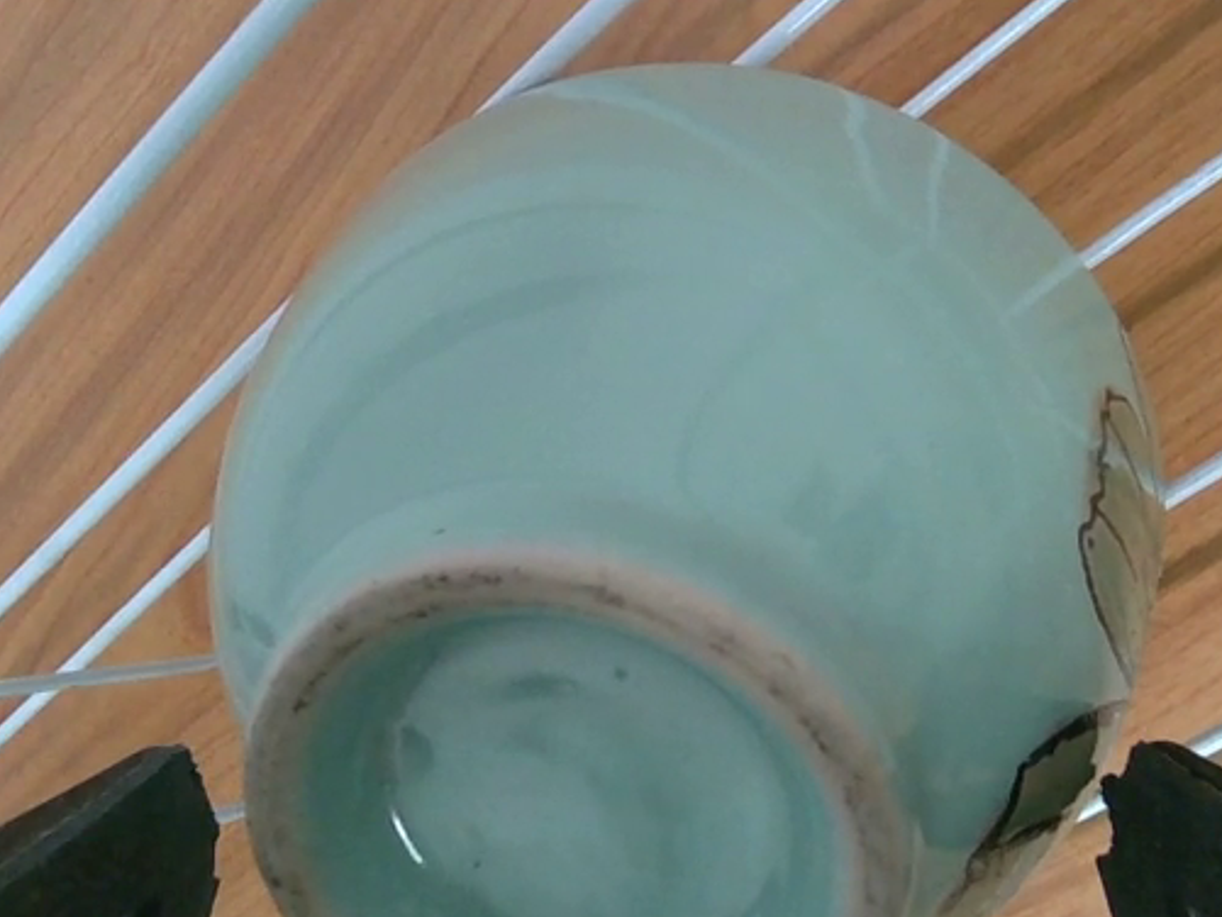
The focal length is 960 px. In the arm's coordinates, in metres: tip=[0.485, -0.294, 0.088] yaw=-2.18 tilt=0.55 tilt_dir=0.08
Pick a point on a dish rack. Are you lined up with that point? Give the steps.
Dish rack: pixel (110, 181)
Where the gripper would land: (654, 803)
Error right in the image ~ -0.160 m
Error up in the image ~ 0.095 m
Image right, in the arm's axes = (cos(yaw), sin(yaw)) = (cos(-2.18), sin(-2.18)) = (-0.572, -0.820)
Image up, in the arm's axes = (-sin(yaw), cos(yaw)) = (0.820, -0.572)
Move = error right * image right + error up * image up = -0.160 * (-0.572, -0.820) + 0.095 * (0.820, -0.572) = (0.169, 0.077) m
Target = tip + move = (0.485, -0.294) + (0.169, 0.077) = (0.654, -0.217) m
Distance to move = sqrt(0.169**2 + 0.077**2) = 0.186 m
Lined up (within 0.02 m)? 0.186 >= 0.02, so no
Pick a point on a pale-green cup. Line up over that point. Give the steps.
Pale-green cup: pixel (674, 425)
Where the gripper would land: (654, 803)
Error right in the image ~ 0.009 m
Error up in the image ~ 0.037 m
Image right, in the arm's axes = (cos(yaw), sin(yaw)) = (cos(-2.18), sin(-2.18)) = (-0.572, -0.820)
Image up, in the arm's axes = (-sin(yaw), cos(yaw)) = (0.820, -0.572)
Move = error right * image right + error up * image up = 0.009 * (-0.572, -0.820) + 0.037 * (0.820, -0.572) = (0.025, -0.029) m
Target = tip + move = (0.485, -0.294) + (0.025, -0.029) = (0.510, -0.323) m
Distance to move = sqrt(0.025**2 + (-0.029)**2) = 0.038 m
Lined up before the move (within 0.02 m)? 0.038 >= 0.02, so no
